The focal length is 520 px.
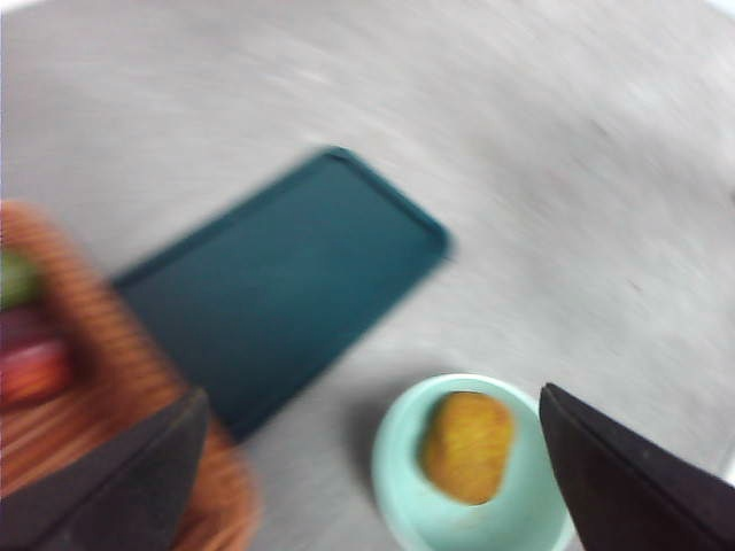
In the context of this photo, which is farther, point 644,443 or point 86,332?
point 86,332

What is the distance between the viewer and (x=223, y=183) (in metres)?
0.47

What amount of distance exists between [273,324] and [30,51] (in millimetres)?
399

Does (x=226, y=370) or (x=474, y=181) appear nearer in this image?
(x=226, y=370)

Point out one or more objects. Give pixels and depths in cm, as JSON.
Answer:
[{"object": "fruit", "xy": [465, 445], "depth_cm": 32.9}, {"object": "dark teal tray", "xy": [287, 287], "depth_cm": 41.9}, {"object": "wicker basket", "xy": [103, 402], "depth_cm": 34.9}, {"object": "bowl", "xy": [402, 459], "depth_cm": 36.4}]

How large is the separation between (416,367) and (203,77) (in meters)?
0.37

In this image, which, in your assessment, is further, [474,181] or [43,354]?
[474,181]

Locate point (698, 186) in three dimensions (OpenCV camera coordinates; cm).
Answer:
(33.3, -9.3, 54.1)

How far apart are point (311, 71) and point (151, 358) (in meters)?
0.37

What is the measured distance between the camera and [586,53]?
0.64 m

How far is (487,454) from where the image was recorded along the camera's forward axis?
1.078 feet

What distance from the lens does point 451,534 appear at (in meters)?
0.35

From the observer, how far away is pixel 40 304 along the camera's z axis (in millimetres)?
342

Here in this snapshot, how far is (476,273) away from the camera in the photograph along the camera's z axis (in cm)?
45.2

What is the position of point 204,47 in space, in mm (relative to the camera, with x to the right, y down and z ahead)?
(-183, -245, 561)

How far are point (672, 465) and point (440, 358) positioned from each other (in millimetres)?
325

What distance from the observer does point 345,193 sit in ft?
1.57

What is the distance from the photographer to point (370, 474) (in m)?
0.36
